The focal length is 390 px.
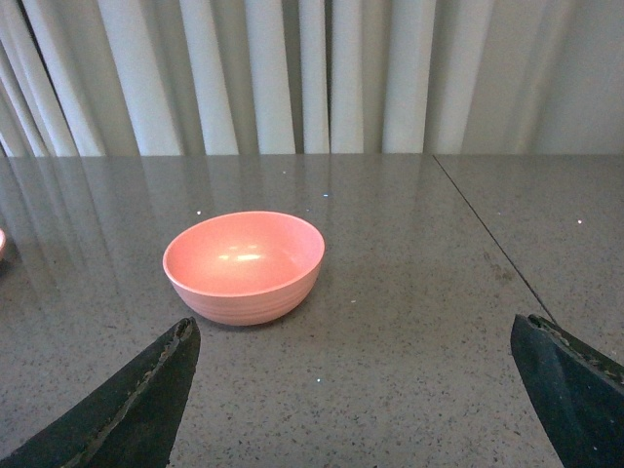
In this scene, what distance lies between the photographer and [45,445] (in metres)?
0.060

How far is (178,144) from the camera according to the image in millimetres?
714

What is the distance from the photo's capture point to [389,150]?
71.4 cm

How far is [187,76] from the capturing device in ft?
2.156

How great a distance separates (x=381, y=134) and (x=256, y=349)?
52.8 centimetres

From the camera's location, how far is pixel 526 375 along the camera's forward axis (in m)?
0.094

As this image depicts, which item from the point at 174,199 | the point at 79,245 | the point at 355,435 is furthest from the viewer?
the point at 174,199

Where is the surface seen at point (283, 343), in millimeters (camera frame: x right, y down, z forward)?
(-23, 83, 308)

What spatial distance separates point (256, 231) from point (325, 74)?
0.360 metres

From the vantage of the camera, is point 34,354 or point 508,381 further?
point 34,354

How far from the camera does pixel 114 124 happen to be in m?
0.702

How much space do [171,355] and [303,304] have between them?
0.270 m

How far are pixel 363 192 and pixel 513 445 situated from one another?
1.252ft

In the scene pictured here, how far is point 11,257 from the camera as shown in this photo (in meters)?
0.428

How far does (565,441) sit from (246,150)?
70.0cm

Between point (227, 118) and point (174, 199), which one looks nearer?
point (174, 199)

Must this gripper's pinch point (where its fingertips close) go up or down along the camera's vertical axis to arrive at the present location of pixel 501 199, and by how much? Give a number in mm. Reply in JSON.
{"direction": "up", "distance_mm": 77}

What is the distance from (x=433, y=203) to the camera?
0.525 meters

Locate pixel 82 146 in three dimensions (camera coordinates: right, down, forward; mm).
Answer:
(-416, -167, 697)

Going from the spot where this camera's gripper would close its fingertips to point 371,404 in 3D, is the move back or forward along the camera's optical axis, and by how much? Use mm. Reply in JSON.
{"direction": "forward", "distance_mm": 158}

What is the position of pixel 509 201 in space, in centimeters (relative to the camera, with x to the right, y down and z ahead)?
(26.8, -5.1, 52.6)

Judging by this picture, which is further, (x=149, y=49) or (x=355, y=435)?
(x=149, y=49)

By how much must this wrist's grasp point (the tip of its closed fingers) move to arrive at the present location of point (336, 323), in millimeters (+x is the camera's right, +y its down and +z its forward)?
(13, 49, 226)

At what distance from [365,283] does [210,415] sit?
0.603 ft

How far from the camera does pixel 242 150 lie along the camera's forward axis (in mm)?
726

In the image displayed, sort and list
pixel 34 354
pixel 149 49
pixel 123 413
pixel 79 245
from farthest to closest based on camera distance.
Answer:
pixel 149 49
pixel 79 245
pixel 34 354
pixel 123 413

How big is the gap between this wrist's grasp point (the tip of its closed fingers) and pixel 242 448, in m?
0.178
